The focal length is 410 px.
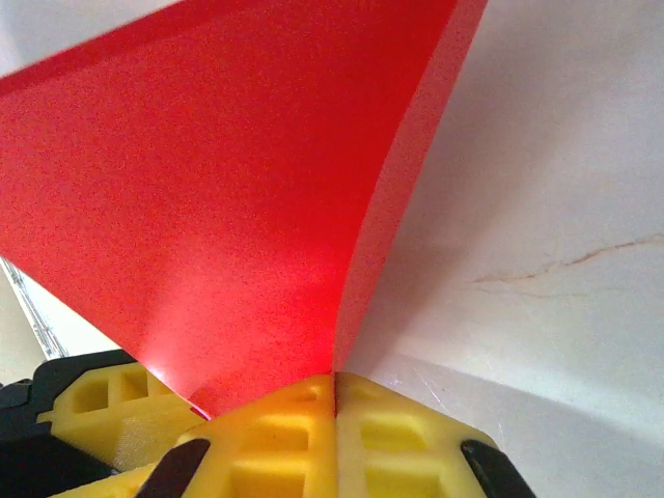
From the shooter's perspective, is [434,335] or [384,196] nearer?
[384,196]

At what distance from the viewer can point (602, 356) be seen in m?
0.083

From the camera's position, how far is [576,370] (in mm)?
88

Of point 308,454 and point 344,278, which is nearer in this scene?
point 308,454

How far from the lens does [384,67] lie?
0.237 feet

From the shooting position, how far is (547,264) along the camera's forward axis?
0.274 feet

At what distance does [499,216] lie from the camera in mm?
86

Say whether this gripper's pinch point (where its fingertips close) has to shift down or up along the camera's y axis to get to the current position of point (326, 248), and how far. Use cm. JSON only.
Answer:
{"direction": "up", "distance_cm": 3.4}

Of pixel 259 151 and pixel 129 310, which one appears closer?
pixel 259 151

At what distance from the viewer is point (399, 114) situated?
0.076m

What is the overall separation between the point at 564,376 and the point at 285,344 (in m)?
0.065

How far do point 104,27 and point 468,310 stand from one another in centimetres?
17.0

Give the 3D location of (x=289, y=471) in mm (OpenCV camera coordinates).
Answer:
(-6, 32, 59)

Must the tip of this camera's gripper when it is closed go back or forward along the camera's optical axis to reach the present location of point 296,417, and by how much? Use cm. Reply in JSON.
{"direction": "back", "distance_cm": 2.2}

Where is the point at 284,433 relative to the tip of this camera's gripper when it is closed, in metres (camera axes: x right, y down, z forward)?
(-0.009, -0.001, -0.021)

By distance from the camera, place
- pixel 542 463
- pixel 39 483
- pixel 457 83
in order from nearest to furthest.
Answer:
pixel 457 83, pixel 542 463, pixel 39 483

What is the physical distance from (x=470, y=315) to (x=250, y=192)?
60 millimetres

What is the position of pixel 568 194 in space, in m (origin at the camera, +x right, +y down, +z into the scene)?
(0.045, -0.010, 0.076)

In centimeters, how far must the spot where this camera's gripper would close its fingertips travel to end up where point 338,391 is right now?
1.4

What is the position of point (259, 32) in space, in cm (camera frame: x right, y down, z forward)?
(-1.3, -3.9, 7.4)

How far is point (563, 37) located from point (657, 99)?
1.8 centimetres

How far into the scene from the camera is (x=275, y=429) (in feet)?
0.237

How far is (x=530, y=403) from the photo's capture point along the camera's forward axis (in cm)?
9.8

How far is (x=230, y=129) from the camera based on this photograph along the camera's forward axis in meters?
0.082

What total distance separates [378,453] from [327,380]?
27 millimetres

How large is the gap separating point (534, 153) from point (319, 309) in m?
0.057

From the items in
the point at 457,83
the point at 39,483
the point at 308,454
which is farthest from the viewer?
the point at 39,483
